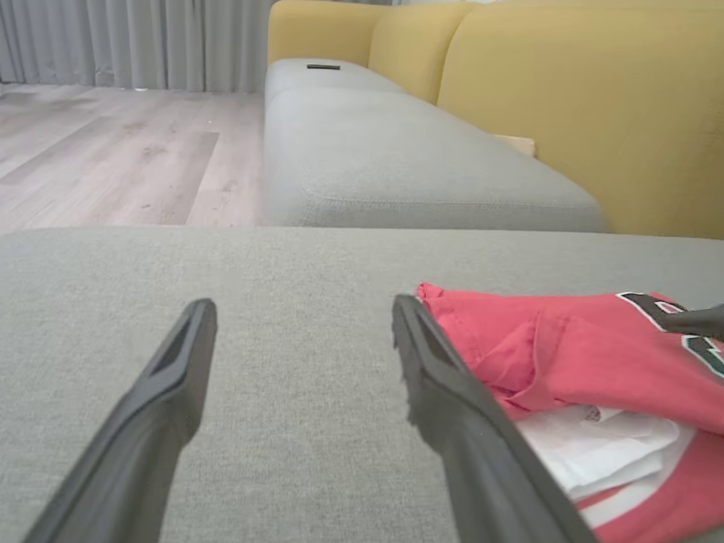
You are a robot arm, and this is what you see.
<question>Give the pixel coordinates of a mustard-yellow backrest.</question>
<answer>(x=631, y=106)</answer>
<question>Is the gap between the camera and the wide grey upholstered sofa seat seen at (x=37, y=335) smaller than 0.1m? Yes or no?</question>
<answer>no</answer>
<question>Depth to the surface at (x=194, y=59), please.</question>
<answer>The camera is separated from the surface at (x=194, y=59) by 3.348m.</answer>
